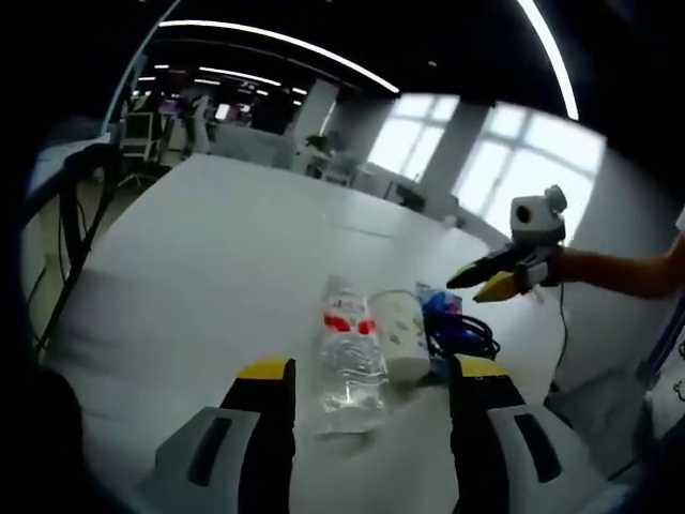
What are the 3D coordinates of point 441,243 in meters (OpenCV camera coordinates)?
(0.317, -0.086, 0.902)

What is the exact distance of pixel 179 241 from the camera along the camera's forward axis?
0.239 metres

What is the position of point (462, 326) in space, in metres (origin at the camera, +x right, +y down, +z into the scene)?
(0.142, 0.089, 0.300)

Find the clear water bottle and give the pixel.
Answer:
(349,352)

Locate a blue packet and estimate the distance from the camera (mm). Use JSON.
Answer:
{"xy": [438, 305], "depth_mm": 328}

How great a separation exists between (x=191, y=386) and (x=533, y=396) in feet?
1.490

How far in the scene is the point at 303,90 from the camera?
13.425ft

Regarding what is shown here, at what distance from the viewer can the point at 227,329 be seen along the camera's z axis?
179mm

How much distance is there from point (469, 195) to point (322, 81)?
4.359 metres

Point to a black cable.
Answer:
(471, 338)

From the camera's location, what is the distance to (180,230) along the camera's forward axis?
0.847ft

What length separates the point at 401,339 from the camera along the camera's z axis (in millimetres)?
192

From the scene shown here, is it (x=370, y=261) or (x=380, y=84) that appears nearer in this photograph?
(x=370, y=261)

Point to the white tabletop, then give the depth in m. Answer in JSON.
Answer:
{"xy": [214, 246], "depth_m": 0.271}

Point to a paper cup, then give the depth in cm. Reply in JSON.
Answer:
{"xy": [401, 332], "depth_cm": 19.8}

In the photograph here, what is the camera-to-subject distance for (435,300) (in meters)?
0.334

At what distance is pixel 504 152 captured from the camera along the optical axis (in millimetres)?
2180

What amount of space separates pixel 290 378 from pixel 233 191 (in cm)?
54.1

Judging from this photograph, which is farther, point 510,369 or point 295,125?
point 295,125

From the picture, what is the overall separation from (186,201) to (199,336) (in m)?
0.330

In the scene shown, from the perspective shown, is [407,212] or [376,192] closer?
[407,212]

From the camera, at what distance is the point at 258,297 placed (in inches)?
9.30
